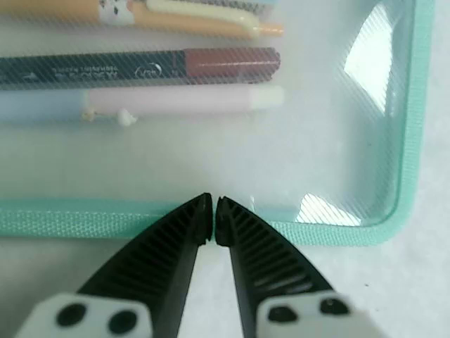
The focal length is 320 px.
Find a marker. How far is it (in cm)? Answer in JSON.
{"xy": [127, 105], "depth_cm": 15.0}
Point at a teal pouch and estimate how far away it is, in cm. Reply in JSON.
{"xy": [324, 165], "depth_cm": 17.0}
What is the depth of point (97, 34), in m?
0.15
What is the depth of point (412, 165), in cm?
17.2
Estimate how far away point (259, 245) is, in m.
0.11
